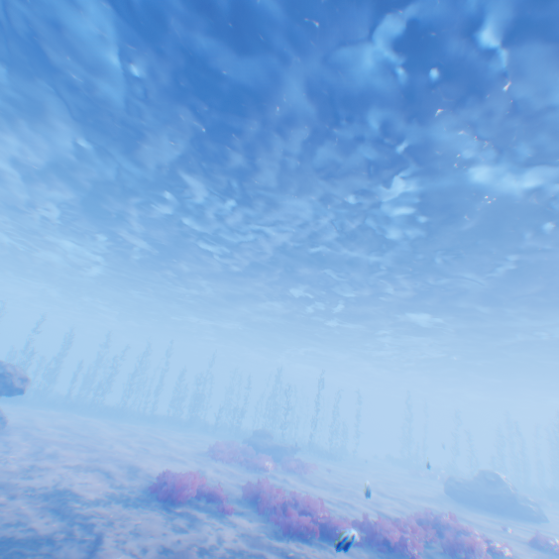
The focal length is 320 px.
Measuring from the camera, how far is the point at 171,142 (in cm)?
1355

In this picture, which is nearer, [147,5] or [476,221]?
[147,5]

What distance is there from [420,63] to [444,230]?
28.3 feet

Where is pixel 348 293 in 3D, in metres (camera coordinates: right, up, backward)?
(5.48, -1.16, -25.25)

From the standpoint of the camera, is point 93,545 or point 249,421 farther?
point 249,421

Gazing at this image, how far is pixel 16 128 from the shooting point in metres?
14.5

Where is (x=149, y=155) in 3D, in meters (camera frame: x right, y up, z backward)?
(-5.93, 5.64, -14.53)

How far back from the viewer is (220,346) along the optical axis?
6016 centimetres

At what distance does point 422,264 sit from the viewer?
19.0 m

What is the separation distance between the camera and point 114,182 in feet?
55.8

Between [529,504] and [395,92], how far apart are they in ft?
76.5

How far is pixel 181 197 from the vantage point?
56.3 feet

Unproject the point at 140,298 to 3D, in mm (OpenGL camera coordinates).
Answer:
(-16853, -2362, -38293)

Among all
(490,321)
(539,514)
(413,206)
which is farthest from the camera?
(490,321)

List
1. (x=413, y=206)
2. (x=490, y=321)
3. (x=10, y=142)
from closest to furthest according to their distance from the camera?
(x=413, y=206) < (x=10, y=142) < (x=490, y=321)

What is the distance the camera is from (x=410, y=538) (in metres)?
9.19

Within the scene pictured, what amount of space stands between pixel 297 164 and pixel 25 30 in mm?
9863

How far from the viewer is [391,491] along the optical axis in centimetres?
1860

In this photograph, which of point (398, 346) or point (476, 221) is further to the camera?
point (398, 346)

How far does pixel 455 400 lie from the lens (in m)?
71.5

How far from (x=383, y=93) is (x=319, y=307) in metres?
21.3

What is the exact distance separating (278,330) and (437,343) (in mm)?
18335

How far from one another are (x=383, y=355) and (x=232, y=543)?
3859cm
